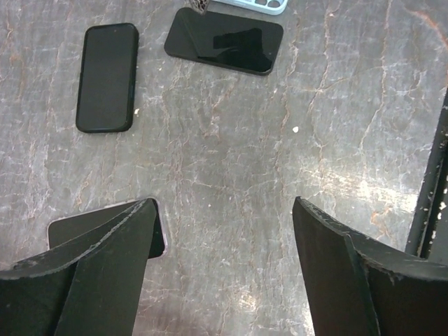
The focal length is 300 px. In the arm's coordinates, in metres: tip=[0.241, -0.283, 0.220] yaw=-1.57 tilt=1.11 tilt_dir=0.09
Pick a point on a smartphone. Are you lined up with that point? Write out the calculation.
Smartphone: at (68, 227)
Going straight down, the gripper lands at: (256, 223)
Gap right in the picture ≈ -0.227 m
Gap up in the picture ≈ -0.005 m
Picture right, in the arm's axes = (cos(yaw), sin(yaw)) = (cos(-1.57), sin(-1.57)) = (0.001, -1.000)
Picture up, in the arm's axes = (-sin(yaw), cos(yaw)) = (1.000, 0.001)
Move = gap right * picture right + gap up * picture up = -0.227 * (0.001, -1.000) + (-0.005) * (1.000, 0.001) = (-0.005, 0.227) m
New position = tip + move = (0.241, -0.283) + (-0.005, 0.227) = (0.236, -0.056) m
Length of the move = sqrt((-0.005)^2 + 0.227^2) = 0.227 m
Lined up (within 0.02 m)? 0.227 >= 0.02, so no
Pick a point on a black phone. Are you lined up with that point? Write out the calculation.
Black phone: at (215, 38)
Going straight down, the gripper lands at: (256, 223)
Gap right in the picture ≈ -0.046 m
Gap up in the picture ≈ 0.234 m
Picture right, in the arm's axes = (cos(yaw), sin(yaw)) = (cos(-1.57), sin(-1.57)) = (0.001, -1.000)
Picture up, in the arm's axes = (-sin(yaw), cos(yaw)) = (1.000, 0.001)
Move = gap right * picture right + gap up * picture up = -0.046 * (0.001, -1.000) + 0.234 * (1.000, 0.001) = (0.234, 0.046) m
New position = tip + move = (0.241, -0.283) + (0.234, 0.046) = (0.475, -0.237) m
Length of the move = sqrt(0.234^2 + 0.046^2) = 0.238 m
Lined up (within 0.02 m)? 0.238 >= 0.02, so no
